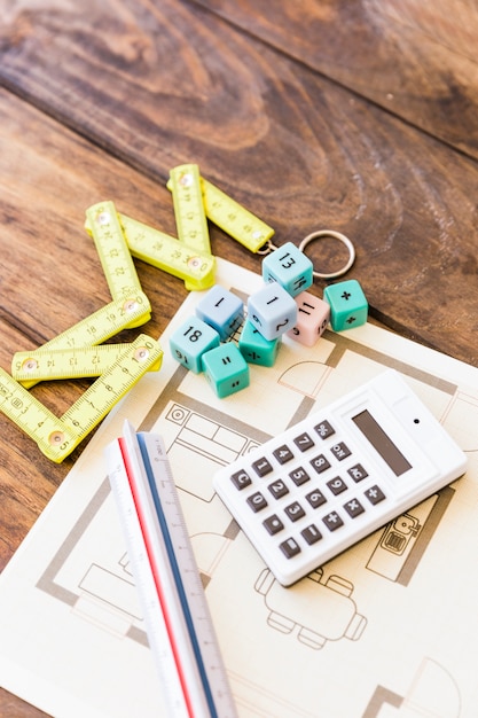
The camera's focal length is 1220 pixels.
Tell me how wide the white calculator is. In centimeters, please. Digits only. 5.2
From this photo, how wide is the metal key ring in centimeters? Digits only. 2.3
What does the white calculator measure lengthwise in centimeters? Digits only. 8.8
